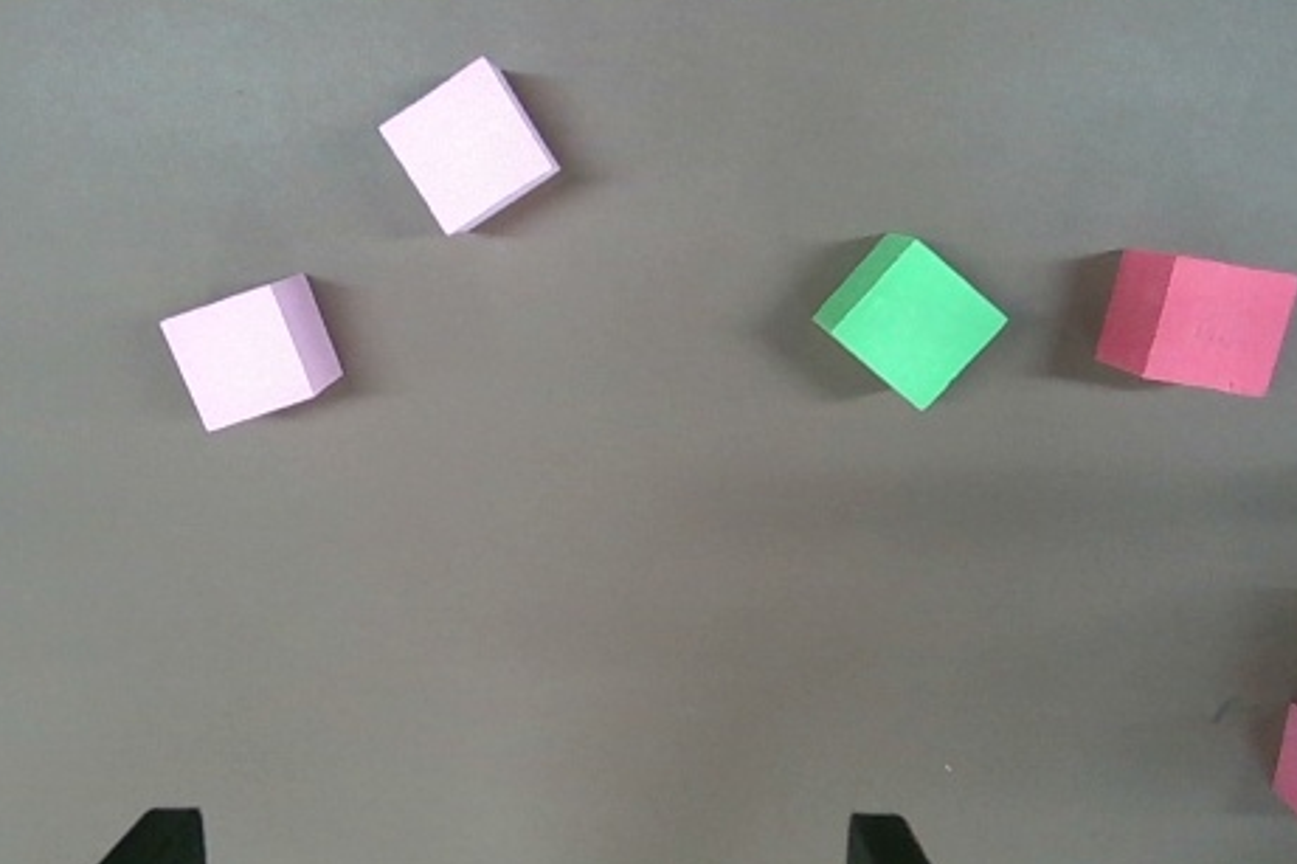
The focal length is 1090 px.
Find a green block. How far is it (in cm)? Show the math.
Location: (907, 313)
Opposite edges: (857, 271), (966, 368)
Apparent span = √((966 − 857)² + (368 − 271)²) = 146 px
Actual span ≈ 7.2 cm
Depth = focal length × actual span ÷ apparent span = 1090 × 7.2 ÷ 146 = 53.8 cm
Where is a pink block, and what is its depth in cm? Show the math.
Location: (251, 353)
Opposite edges: (185, 378), (326, 328)
Apparent span = √((326 − 185)² + (378 − 328)²) = 150 px
Actual span ≈ 7.6 cm
Depth = focal length × actual span ÷ apparent span = 1090 × 7.6 ÷ 150 = 55.2 cm
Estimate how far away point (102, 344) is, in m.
0.608
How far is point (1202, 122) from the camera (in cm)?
55.6
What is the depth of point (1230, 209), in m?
0.566
